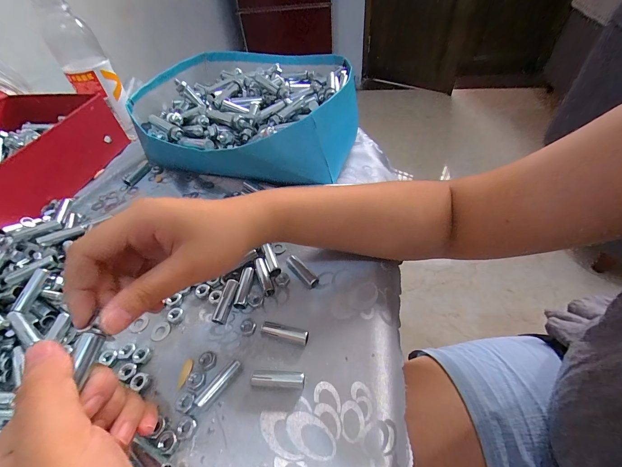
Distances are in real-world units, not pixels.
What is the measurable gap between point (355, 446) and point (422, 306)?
3.138 feet

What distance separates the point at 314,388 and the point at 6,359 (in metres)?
0.249

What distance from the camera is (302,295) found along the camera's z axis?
0.864 feet

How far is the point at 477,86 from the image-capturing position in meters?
2.202

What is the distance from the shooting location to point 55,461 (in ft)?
0.360

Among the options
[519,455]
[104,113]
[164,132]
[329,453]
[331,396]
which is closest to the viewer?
[329,453]

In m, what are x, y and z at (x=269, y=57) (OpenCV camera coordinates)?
(-0.070, -0.296, 0.479)

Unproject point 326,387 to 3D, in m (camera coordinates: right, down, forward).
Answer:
(0.011, 0.114, 0.209)

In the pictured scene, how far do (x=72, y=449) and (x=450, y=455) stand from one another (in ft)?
0.917

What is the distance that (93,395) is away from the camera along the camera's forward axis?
5.58 inches

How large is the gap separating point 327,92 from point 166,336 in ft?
1.039

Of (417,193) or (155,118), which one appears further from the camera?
(155,118)

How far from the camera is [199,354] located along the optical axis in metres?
0.230

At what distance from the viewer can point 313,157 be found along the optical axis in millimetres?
320

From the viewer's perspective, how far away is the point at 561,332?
0.330 meters

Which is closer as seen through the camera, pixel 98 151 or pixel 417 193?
pixel 417 193

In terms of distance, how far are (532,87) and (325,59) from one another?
214.2cm

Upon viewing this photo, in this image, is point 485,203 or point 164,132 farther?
point 164,132

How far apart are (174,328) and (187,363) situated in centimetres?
3.7

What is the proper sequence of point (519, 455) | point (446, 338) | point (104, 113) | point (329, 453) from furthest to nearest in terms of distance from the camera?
point (446, 338) → point (104, 113) → point (519, 455) → point (329, 453)

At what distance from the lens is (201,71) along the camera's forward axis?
1.431ft

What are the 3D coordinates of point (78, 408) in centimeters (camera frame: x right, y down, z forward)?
(-10.5, 7.9, 12.8)

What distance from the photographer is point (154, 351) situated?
0.776 ft
